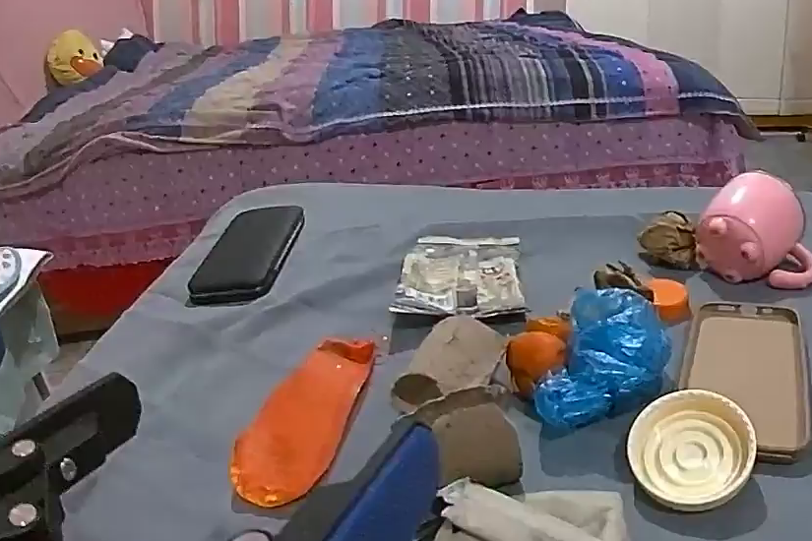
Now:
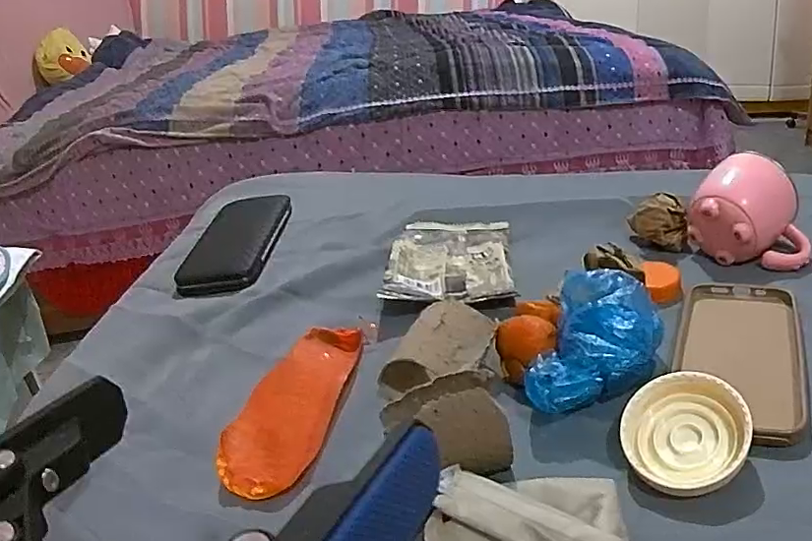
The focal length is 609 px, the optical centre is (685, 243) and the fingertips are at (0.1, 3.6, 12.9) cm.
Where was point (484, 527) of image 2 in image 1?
[493, 538]
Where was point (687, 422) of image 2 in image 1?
[693, 439]
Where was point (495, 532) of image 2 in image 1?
out of view
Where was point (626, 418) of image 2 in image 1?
[633, 434]
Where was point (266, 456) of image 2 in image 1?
[279, 464]
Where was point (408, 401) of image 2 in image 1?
[421, 415]
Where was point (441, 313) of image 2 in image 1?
[453, 328]
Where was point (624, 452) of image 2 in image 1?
[631, 467]
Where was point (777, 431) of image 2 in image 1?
[780, 448]
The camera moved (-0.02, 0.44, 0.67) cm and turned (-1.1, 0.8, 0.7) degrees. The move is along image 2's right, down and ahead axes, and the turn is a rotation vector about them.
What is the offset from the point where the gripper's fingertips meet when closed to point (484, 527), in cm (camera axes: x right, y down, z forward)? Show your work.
Match in image 1: (493, 538)
Lens distortion: too large to triangulate
Depth ≈ 20.9 cm
Right of the camera ≈ -7.8 cm
Down from the camera ≈ 11.1 cm
From the fingertips = (right, down, depth) - fingertips = (-7.8, 11.1, 20.9) - (0.1, 3.6, 12.9) = (-7.9, 7.5, 8.0) cm
If I closed now, would that point be between the fingertips? no
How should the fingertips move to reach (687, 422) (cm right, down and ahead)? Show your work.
Match in image 1: (693, 439)
Lens distortion: small
With the camera's turn undone = (693, 439) rotated by (1.1, -0.8, -0.7) degrees = (687, 426)
Shift in y = 426 - 422 = 4 px, too small to triangulate
Depth ≈ 28.8 cm
Right of the camera ≈ 0.1 cm
Down from the camera ≈ 8.8 cm
From the fingertips = (right, down, depth) - fingertips = (0.1, 8.8, 28.8) - (0.1, 3.6, 12.9) = (0.0, 5.2, 15.9) cm
If I closed now, would that point be between the fingertips? no
